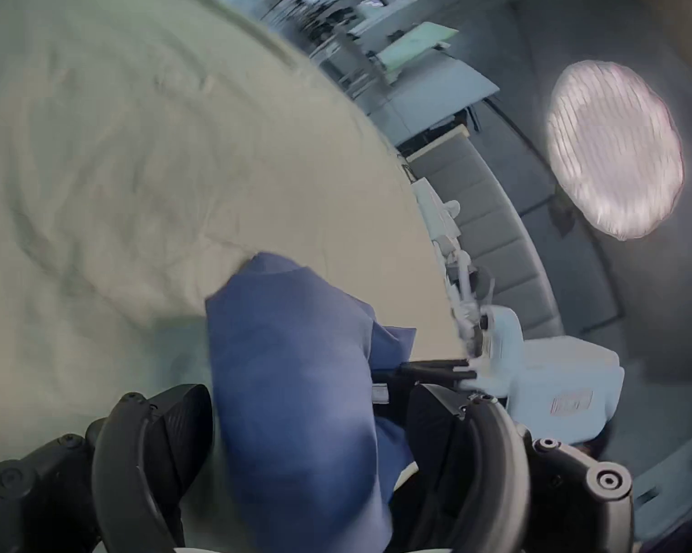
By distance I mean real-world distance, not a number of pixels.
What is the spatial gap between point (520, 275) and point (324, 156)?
2.869 feet

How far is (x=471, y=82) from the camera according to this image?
2.298 m

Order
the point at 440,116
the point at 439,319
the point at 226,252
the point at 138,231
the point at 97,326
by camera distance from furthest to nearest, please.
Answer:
1. the point at 440,116
2. the point at 439,319
3. the point at 226,252
4. the point at 138,231
5. the point at 97,326

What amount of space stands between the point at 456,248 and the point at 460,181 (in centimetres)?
43.6

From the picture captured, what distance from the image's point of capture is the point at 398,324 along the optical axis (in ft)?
1.034

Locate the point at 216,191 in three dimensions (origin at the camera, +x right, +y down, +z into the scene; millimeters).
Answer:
(-84, -57, 149)

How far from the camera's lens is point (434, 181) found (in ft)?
3.828

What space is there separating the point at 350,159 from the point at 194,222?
362 millimetres

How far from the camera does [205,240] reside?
0.425ft

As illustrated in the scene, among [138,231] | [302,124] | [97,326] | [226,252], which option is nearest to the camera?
[97,326]

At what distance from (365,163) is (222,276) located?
44.5cm

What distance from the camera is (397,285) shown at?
357mm

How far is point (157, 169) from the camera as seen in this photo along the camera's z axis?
115mm

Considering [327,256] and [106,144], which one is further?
[327,256]

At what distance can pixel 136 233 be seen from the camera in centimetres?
9.4

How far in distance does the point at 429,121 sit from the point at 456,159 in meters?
1.942

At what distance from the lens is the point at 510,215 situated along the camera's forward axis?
909mm

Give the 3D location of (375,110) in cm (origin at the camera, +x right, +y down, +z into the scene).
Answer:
(50.1, -245.3, 330.2)

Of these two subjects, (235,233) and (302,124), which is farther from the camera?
(302,124)

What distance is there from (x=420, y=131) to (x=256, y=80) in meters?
2.887

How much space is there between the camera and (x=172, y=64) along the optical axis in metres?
0.152

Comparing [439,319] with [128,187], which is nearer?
[128,187]

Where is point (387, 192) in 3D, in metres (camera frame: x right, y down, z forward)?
(0.094, -0.184, 0.544)
